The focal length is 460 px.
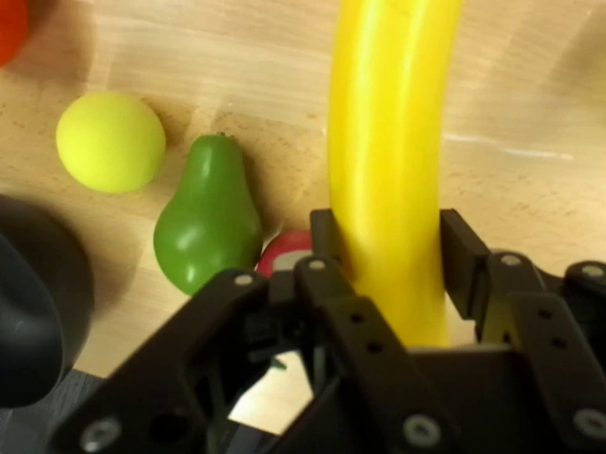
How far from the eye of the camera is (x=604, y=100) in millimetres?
227

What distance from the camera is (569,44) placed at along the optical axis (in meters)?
0.223

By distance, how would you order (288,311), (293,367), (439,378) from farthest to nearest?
(293,367)
(288,311)
(439,378)

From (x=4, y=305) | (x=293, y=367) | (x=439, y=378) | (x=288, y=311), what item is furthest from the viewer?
(x=4, y=305)

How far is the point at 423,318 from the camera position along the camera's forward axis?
0.151 metres

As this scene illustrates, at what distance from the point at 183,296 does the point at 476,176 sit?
0.225m

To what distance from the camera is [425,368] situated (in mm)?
88

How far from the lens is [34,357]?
1.249ft

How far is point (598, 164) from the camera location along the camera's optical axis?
239 mm

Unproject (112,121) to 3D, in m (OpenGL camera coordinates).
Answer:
(-0.103, 0.057, -0.256)

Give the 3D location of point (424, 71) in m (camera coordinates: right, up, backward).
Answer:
(0.036, 0.046, -0.137)

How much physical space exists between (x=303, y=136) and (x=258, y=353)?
181 mm

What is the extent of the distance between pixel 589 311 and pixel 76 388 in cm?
202.3

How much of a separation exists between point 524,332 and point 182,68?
256 millimetres

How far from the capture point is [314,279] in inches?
4.65

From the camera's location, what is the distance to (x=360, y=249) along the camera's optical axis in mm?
148

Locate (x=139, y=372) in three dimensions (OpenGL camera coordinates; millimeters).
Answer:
(-31, -27, -88)

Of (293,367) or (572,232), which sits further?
(293,367)

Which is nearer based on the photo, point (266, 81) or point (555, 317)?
point (555, 317)

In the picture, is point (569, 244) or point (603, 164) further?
point (569, 244)

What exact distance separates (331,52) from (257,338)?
0.187 m

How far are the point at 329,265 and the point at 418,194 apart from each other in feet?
0.133

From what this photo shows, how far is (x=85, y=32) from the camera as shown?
0.965ft
